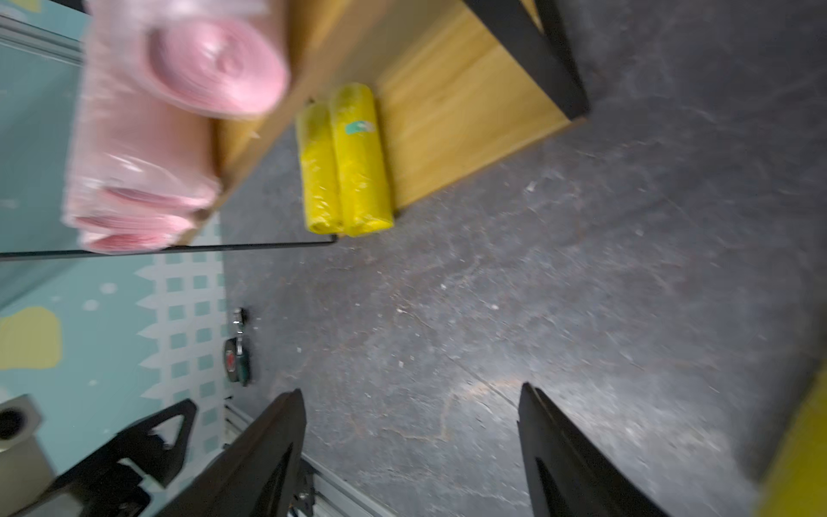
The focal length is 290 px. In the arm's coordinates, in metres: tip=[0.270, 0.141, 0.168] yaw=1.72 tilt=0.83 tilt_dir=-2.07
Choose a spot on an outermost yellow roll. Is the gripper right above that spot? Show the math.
Outermost yellow roll: pixel (363, 178)
Spot straight below the gripper: (550, 324)
Offset right in the image ~ -0.154 m
Offset up in the image ~ 0.114 m
Image right, in the arm's axes = (cos(yaw), sin(yaw)) = (cos(1.72), sin(1.72)) = (-0.149, 0.989)
Image up, in the arm's axes = (-sin(yaw), cos(yaw)) = (-0.989, -0.149)
Move = offset right * image right + offset up * image up = -0.154 * (-0.149, 0.989) + 0.114 * (-0.989, -0.149) = (-0.090, -0.169) m
New position = tip + move = (0.270, 0.141) + (-0.090, -0.169) = (0.180, -0.028) m
Distance to move = sqrt((-0.090)**2 + (-0.169)**2) = 0.191 m
Lined up (within 0.02 m)? 0.191 >= 0.02, so no
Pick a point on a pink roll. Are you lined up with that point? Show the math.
Pink roll: pixel (202, 51)
Spot straight below the gripper: (550, 324)
Offset right in the image ~ -0.057 m
Offset up in the image ~ 0.114 m
Image right, in the arm's axes = (cos(yaw), sin(yaw)) = (cos(1.72), sin(1.72)) = (-0.149, 0.989)
Image up, in the arm's axes = (-sin(yaw), cos(yaw)) = (-0.989, -0.149)
Move = offset right * image right + offset up * image up = -0.057 * (-0.149, 0.989) + 0.114 * (-0.989, -0.149) = (-0.104, -0.073) m
New position = tip + move = (0.270, 0.141) + (-0.104, -0.073) = (0.166, 0.068) m
Distance to move = sqrt((-0.104)**2 + (-0.073)**2) = 0.127 m
Lined up (within 0.02 m)? 0.127 >= 0.02, so no
